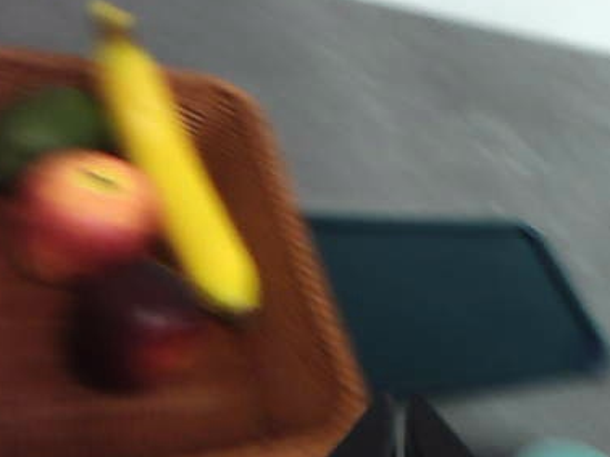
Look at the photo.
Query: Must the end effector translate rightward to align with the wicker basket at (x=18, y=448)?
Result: no
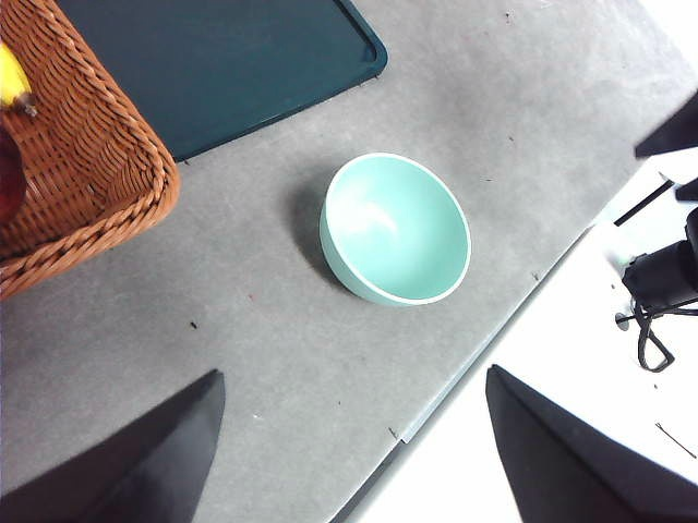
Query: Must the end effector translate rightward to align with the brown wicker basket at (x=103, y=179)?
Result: no
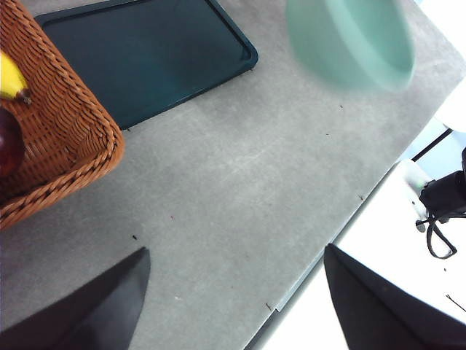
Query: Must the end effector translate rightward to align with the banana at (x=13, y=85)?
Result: no
